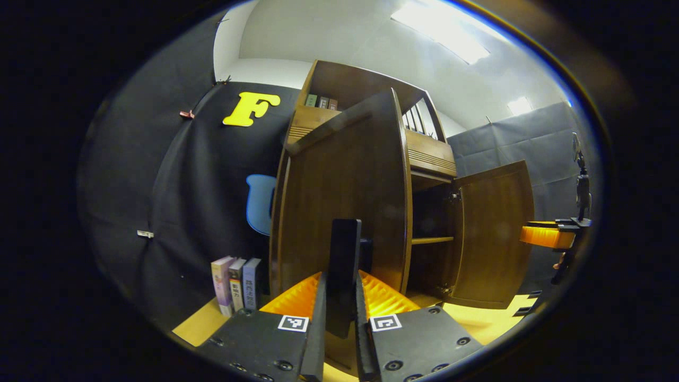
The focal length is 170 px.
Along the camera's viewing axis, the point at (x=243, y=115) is 75.9 centimeters out.
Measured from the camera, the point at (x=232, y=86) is 76.5 centimeters away.
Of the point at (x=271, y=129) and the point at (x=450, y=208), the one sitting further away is the point at (x=271, y=129).
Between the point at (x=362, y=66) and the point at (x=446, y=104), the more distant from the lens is the point at (x=446, y=104).
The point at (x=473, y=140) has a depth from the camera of 106.2 centimeters.
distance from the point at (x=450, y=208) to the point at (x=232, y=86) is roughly 146.0 centimeters
